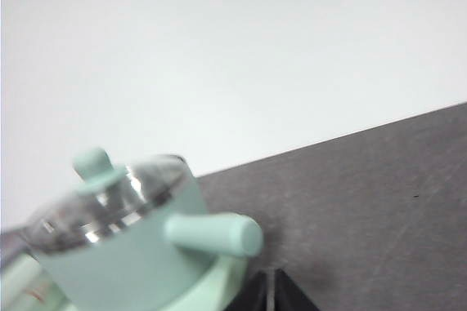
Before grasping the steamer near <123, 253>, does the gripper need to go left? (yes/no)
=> Yes
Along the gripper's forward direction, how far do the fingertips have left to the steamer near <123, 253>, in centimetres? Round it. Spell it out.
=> Sixteen centimetres
